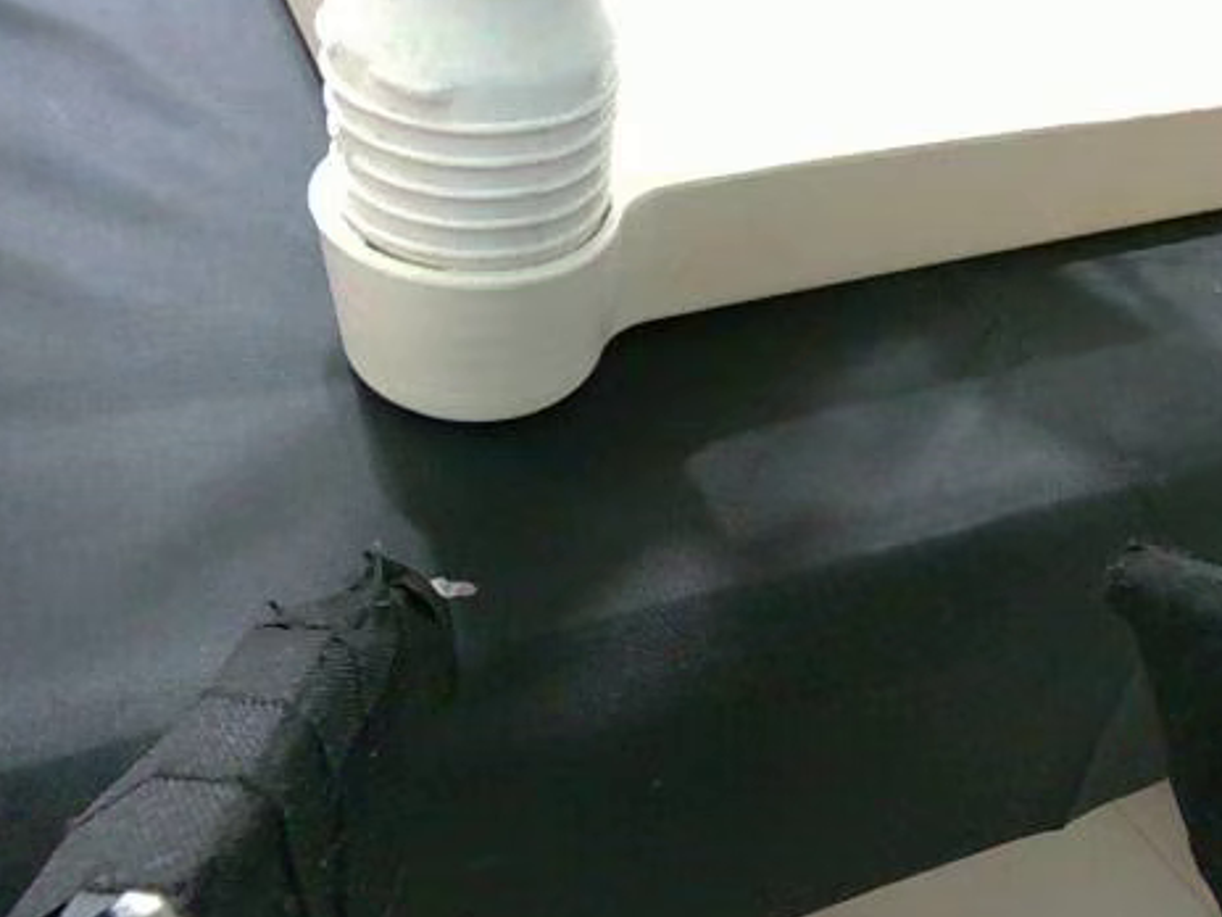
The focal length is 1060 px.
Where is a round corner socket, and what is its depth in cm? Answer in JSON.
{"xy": [475, 346], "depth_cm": 18.3}
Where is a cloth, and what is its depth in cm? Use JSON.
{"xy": [796, 654], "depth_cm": 19.8}
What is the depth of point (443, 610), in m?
0.103
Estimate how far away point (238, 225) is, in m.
0.226
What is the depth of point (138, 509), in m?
0.174
